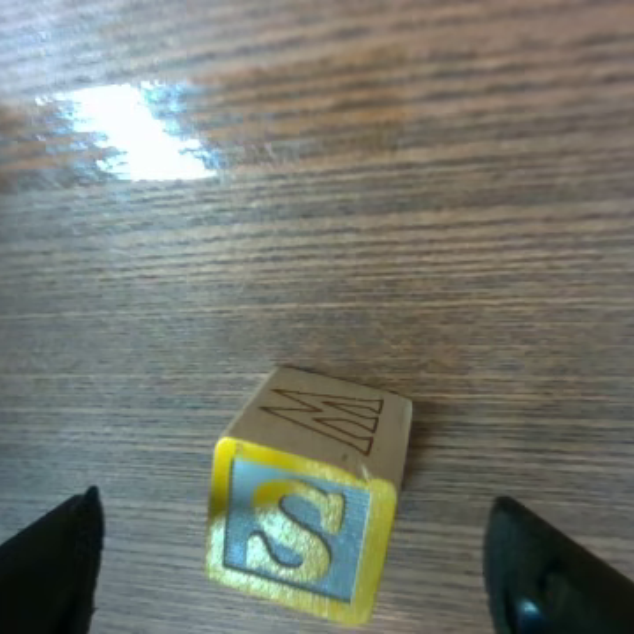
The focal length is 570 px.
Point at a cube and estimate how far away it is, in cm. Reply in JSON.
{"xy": [309, 455], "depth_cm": 8.8}
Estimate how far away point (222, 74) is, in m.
0.10
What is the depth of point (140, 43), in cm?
10.5
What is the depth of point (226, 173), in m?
0.11
